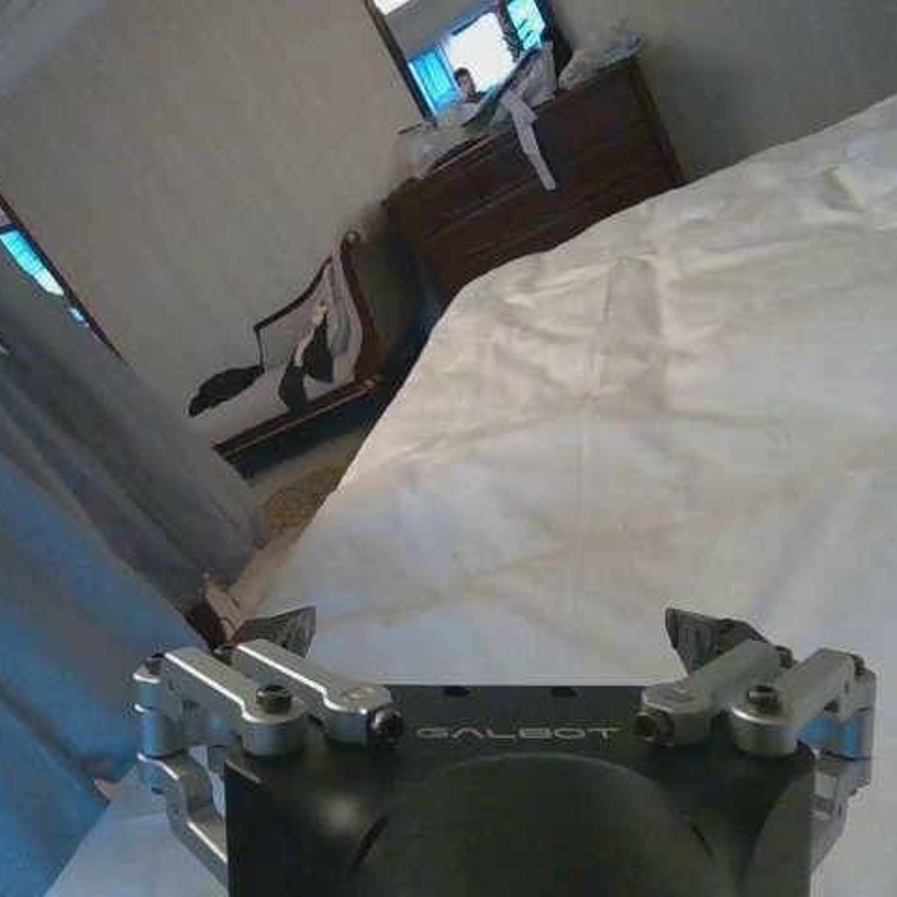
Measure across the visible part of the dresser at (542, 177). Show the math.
Physical span ≈ 114.7 cm
Edge pixels: (408, 244), (659, 119)
Span in pixels = √((659 - 408)² + (244 - 119)²) = 280 px
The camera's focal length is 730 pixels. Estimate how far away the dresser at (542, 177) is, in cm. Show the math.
Distance = focal length · physical span / span in pixels = 730 · 114.7 / 280 = 299.0 cm
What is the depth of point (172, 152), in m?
3.781
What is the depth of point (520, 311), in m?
1.370
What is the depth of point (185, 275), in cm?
411.3
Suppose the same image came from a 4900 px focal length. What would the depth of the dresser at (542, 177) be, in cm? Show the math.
Distance = focal length · physical span / span in pixels = 4900 · 114.7 / 280 = 2007.2 cm
